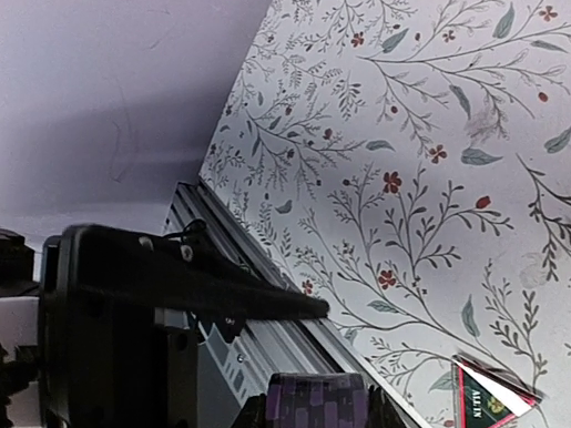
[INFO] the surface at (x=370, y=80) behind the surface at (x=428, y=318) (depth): 3.2 inches
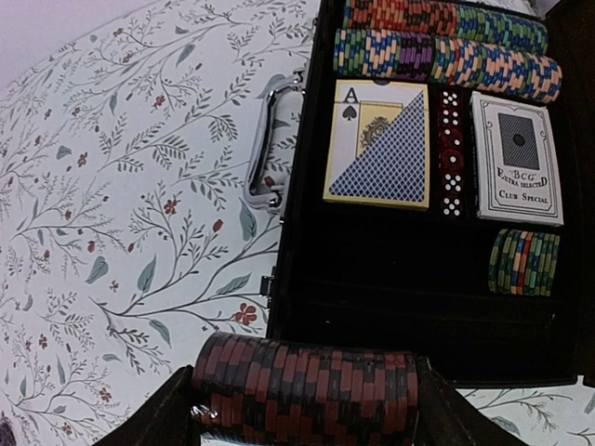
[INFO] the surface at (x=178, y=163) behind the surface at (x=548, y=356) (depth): 4.0 inches
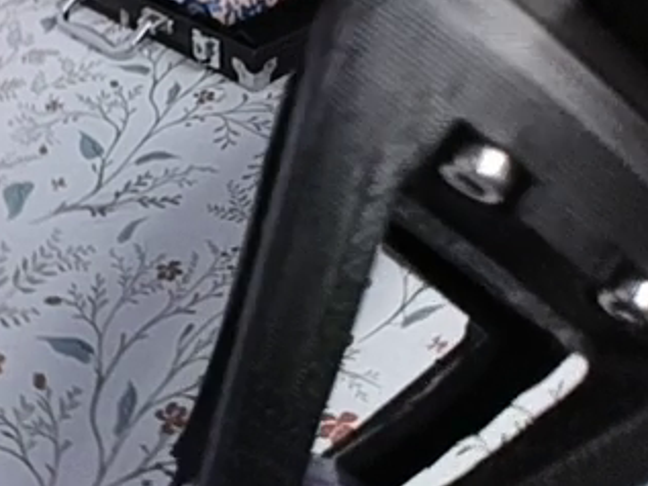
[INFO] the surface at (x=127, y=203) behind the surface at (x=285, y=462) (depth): 12.6 inches
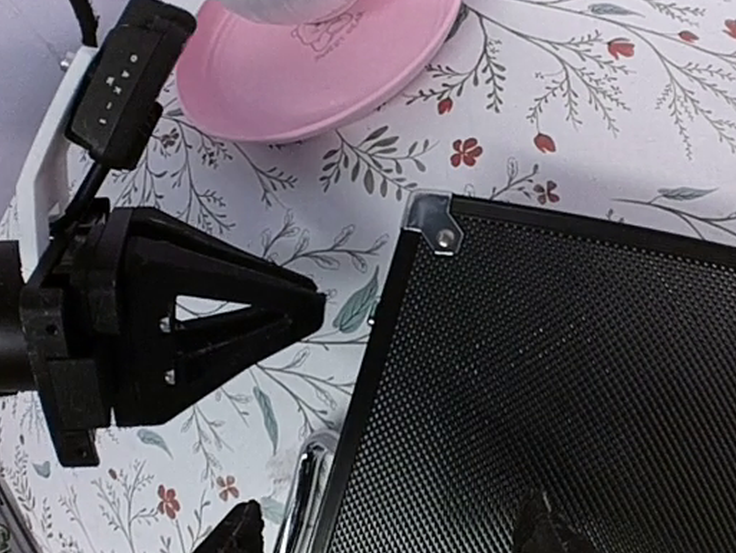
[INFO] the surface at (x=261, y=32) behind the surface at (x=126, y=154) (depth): 6.7 inches
